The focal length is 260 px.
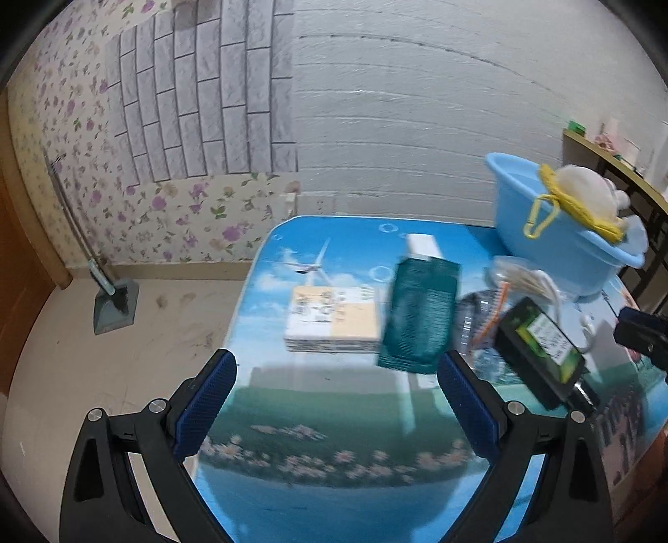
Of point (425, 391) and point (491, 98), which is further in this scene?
point (491, 98)

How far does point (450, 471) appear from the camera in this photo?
10.7 cm

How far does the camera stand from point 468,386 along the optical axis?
7.9cm

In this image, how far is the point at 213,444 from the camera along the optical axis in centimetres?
11.9

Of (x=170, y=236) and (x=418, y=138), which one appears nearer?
(x=418, y=138)

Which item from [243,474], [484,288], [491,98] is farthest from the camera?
[491,98]

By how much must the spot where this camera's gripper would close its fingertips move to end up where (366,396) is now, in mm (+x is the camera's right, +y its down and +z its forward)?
(20, 38, 17)

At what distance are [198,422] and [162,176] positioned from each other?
34.68 inches

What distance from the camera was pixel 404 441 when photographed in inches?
4.91

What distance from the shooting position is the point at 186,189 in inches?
27.64

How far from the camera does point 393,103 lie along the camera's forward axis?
1.770ft

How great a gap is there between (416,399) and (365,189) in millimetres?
676

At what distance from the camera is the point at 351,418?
0.137 metres

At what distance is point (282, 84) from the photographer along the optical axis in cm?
50.2

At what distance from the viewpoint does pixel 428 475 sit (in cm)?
10.7

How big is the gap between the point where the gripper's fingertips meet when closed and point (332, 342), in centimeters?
3.1

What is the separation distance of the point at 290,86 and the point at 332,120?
14.8cm

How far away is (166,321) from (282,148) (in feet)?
2.503

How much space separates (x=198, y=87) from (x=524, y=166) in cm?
77.5

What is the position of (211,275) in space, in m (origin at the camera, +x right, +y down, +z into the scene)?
(-0.507, -0.019, 0.961)

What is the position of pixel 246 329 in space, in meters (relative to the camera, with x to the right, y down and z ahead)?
(-0.067, 0.038, 0.185)

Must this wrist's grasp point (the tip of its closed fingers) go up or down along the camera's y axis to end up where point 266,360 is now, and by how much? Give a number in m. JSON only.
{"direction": "down", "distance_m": 0.021}

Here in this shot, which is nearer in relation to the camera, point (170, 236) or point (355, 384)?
point (355, 384)

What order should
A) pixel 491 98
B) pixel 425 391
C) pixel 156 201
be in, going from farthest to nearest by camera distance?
pixel 156 201 > pixel 491 98 > pixel 425 391

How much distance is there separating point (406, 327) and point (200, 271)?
3.242ft

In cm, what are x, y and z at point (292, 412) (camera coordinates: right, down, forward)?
(-2.6, 8.1, 14.0)

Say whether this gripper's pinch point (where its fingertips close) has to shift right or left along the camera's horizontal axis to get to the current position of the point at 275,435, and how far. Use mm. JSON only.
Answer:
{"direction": "left", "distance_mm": 35}
